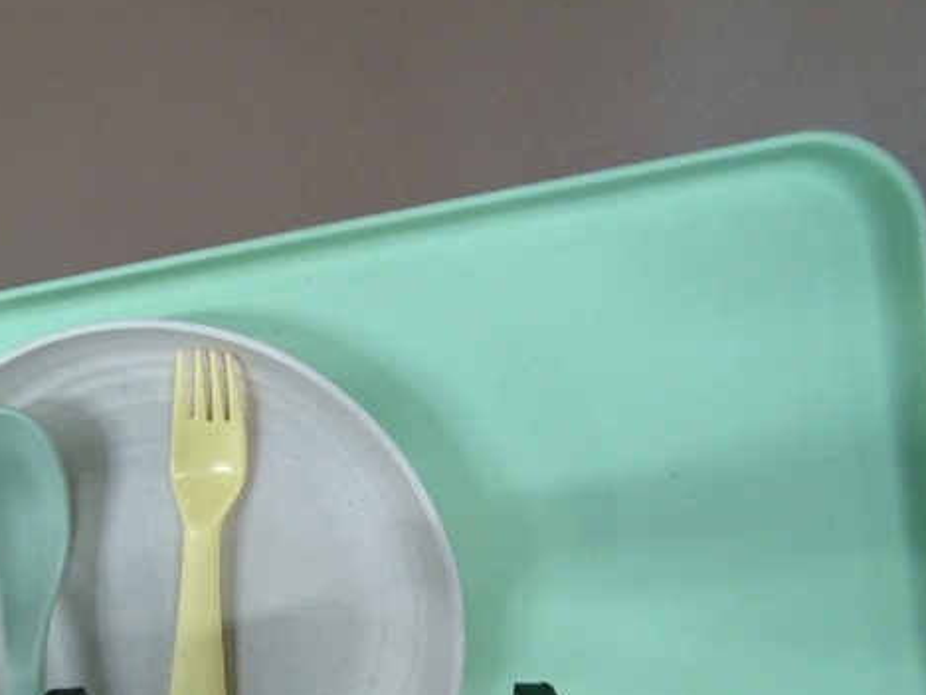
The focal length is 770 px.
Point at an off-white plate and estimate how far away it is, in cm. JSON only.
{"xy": [331, 616], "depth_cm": 26.7}
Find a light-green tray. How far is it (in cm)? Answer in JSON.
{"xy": [665, 440], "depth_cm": 24.9}
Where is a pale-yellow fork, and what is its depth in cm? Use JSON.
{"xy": [202, 579], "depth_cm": 26.4}
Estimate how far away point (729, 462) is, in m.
0.248
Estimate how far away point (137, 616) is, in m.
0.273
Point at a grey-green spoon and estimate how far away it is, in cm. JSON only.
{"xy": [18, 537], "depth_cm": 26.9}
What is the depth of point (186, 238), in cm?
26.2
